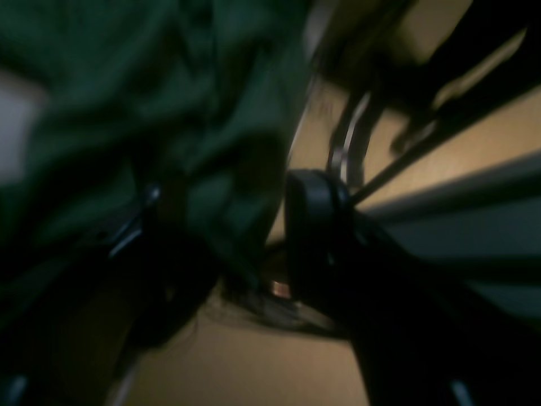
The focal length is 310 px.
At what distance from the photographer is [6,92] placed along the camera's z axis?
179mm

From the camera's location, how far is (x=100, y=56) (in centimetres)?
19.3

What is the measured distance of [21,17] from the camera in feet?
0.613

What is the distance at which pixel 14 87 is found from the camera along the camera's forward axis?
0.587 feet

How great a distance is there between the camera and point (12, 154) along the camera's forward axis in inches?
6.78

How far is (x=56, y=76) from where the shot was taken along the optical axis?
185 mm

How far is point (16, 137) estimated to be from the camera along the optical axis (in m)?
0.175

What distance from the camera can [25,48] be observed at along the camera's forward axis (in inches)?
7.20
